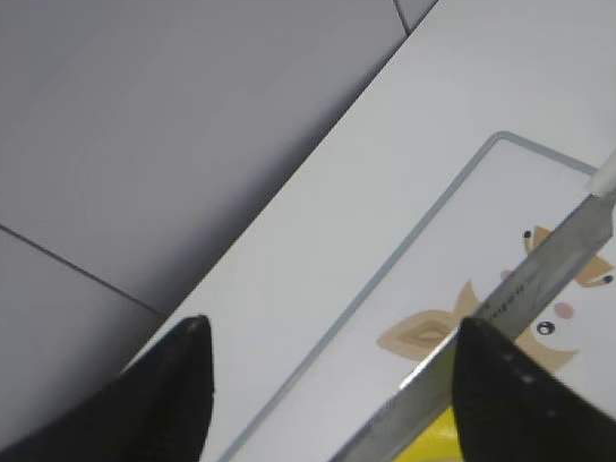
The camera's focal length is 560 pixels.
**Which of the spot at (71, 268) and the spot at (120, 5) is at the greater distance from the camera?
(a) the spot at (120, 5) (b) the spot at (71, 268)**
b

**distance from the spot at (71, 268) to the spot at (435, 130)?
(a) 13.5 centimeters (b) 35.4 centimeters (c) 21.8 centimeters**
b

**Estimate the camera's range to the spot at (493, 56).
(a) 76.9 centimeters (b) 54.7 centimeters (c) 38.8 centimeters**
b

